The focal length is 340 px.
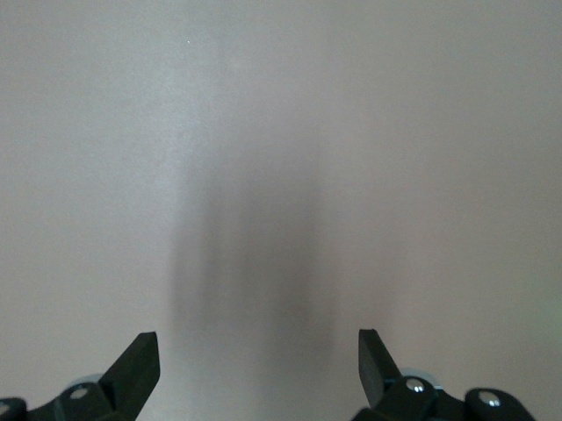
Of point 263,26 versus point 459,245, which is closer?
point 263,26

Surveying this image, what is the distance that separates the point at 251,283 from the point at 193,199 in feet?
0.339

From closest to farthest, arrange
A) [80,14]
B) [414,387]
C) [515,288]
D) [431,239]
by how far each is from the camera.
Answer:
1. [414,387]
2. [80,14]
3. [431,239]
4. [515,288]

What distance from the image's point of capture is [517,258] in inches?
15.93

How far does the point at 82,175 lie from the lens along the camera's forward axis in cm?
30.7

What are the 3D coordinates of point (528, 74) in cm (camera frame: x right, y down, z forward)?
(27.5, -15.4, 37.8)

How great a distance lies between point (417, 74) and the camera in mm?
354

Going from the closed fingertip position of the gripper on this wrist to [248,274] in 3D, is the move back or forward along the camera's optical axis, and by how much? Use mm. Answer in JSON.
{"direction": "forward", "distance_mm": 183}

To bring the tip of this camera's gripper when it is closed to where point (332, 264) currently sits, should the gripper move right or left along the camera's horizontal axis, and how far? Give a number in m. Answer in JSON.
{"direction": "right", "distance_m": 0.063}

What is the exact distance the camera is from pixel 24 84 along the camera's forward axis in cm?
28.9

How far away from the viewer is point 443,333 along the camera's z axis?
0.398 m

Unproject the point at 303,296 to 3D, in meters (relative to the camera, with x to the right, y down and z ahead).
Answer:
(0.022, 0.090, 0.361)

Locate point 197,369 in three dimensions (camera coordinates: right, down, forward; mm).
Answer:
(-89, 163, 348)

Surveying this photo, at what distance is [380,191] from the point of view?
362 mm

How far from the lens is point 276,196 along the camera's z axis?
1.123 ft

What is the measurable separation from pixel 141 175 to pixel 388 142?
25.0 cm

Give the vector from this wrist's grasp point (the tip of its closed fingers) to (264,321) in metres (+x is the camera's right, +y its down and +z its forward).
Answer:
(-0.008, 0.055, 0.192)

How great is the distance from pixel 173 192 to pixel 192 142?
0.167 ft

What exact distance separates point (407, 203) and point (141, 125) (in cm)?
28.1

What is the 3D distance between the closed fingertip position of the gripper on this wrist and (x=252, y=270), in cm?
18.4

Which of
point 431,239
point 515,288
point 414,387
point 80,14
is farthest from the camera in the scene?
point 515,288

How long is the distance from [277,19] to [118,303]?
312mm

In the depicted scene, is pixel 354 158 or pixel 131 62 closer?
pixel 131 62

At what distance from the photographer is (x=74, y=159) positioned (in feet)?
0.997

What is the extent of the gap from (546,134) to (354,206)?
24.9 centimetres

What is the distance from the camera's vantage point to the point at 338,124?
1.132 feet

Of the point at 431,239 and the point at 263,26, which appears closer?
the point at 263,26
